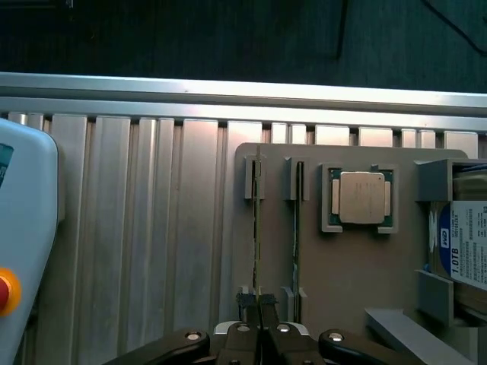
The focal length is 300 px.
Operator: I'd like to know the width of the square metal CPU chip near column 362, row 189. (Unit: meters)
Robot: Something like 0.038 meters.
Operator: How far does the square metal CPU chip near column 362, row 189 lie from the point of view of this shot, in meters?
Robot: Somewhere near 0.247 meters.
